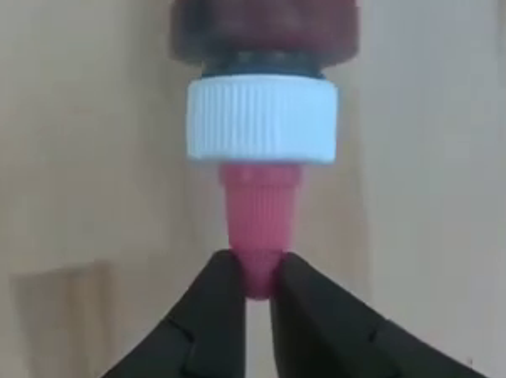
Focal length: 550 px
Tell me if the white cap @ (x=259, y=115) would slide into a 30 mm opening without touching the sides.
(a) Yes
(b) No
a
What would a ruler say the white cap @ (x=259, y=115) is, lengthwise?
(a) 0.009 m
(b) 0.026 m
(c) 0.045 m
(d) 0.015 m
b
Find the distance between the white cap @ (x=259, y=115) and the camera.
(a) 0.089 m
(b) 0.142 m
a
